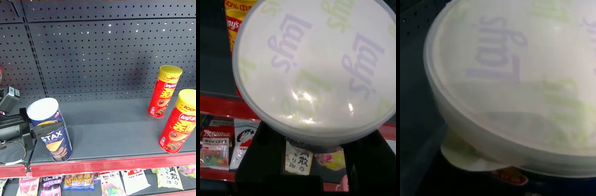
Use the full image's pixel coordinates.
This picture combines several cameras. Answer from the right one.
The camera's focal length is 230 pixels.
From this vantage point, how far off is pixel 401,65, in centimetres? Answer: 36.1
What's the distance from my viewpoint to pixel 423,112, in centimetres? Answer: 30.7
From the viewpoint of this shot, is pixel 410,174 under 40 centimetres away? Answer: yes
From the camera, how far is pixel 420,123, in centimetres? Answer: 29.5
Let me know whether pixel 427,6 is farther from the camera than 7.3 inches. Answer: yes
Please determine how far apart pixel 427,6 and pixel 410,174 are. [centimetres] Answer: 29.7
